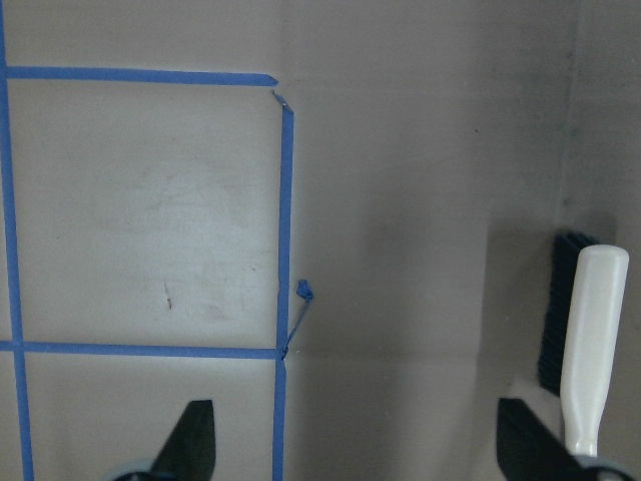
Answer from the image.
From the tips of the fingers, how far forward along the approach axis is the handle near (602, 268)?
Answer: 20.1 centimeters
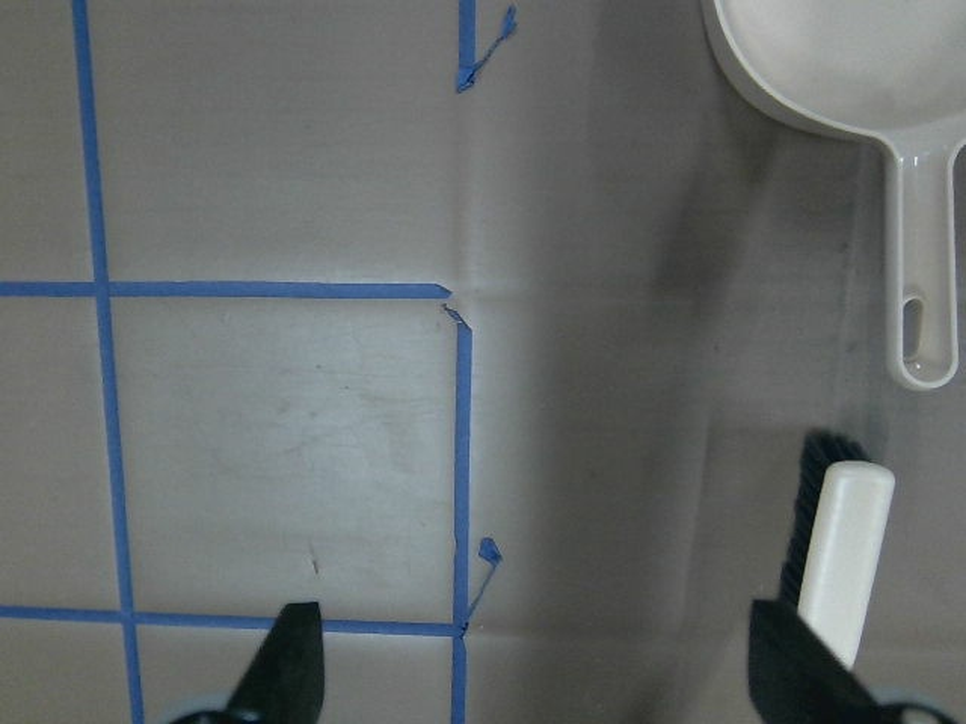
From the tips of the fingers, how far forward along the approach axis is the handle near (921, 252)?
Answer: 20.3 centimeters
